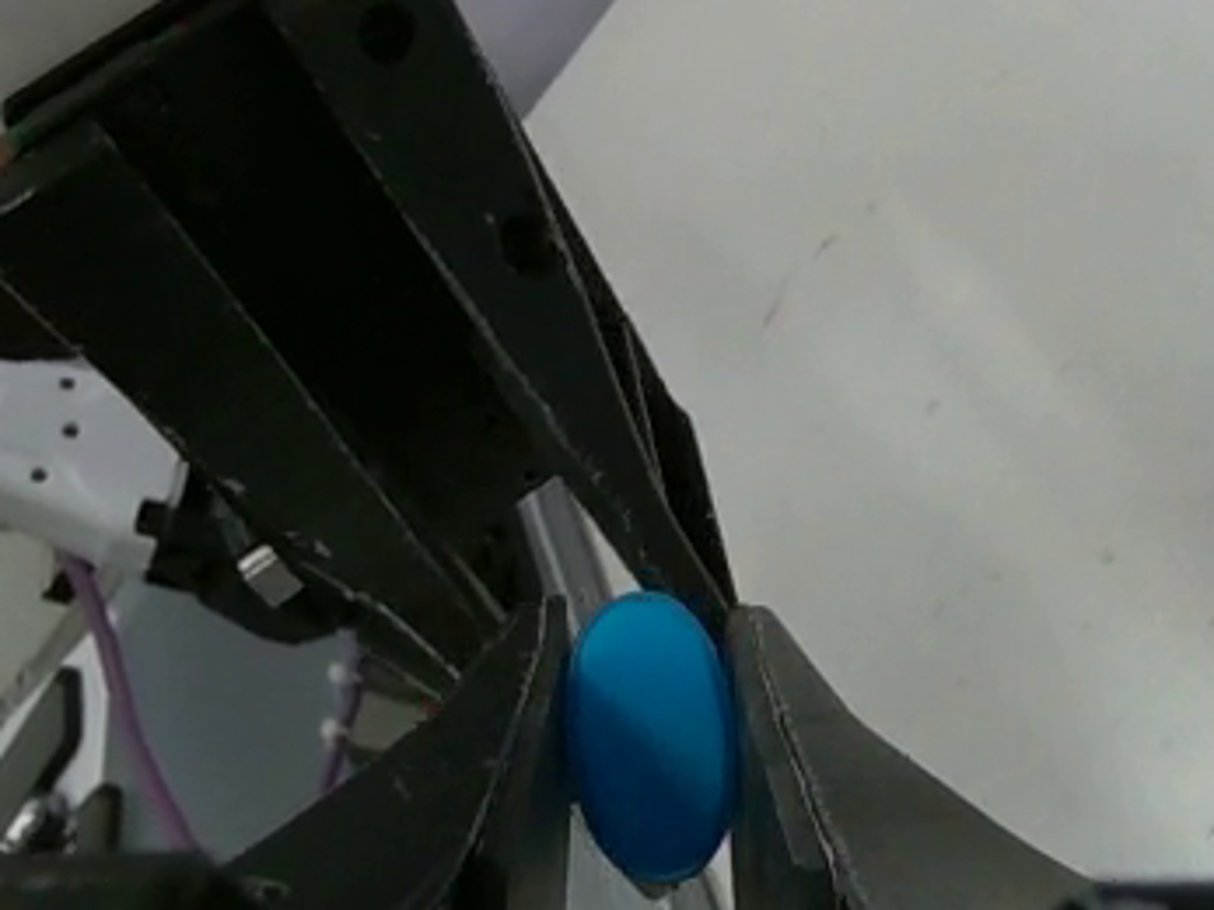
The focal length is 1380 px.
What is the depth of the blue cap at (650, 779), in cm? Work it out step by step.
True size ≈ 2.5 cm
Opposite edges: (650, 596), (650, 883)
Apparent size = 883 - 596 = 287 px
Depth = focal length * true size / apparent size = 1380 * 2.5 / 287 = 12.0 cm
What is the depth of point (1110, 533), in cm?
37.7
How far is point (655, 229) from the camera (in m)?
0.604
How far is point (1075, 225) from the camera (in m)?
0.425
